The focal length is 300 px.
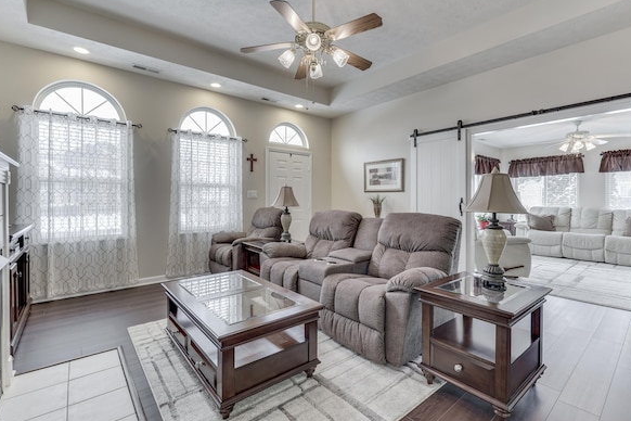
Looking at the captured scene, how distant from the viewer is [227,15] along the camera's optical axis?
322cm

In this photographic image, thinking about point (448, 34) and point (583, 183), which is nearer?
point (448, 34)

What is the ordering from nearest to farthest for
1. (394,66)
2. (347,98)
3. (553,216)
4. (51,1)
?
(51,1) → (394,66) → (347,98) → (553,216)

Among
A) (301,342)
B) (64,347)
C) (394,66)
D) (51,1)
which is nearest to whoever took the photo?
(301,342)

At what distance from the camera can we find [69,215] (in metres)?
3.61

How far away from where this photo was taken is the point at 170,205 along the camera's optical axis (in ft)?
14.2

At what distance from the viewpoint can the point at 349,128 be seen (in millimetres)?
5961

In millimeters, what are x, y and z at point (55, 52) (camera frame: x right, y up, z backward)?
(-3103, 1888, -3514)

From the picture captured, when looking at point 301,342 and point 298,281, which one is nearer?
point 301,342

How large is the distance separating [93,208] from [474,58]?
5058 mm

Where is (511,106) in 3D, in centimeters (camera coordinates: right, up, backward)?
(249, 132, -374)

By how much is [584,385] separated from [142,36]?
17.1 feet

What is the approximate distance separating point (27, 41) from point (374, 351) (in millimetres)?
4756

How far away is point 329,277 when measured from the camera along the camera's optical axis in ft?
8.56

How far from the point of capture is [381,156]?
17.6ft

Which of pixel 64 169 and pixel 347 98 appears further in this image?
pixel 347 98

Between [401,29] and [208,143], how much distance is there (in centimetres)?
313

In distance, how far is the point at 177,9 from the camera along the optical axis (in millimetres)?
3102

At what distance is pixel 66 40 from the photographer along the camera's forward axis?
321 cm

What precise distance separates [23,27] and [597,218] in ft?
31.3

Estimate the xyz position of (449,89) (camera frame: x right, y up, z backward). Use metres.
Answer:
(1.98, 1.79, -4.34)

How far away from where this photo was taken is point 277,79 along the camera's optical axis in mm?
4718

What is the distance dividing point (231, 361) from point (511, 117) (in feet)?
13.5
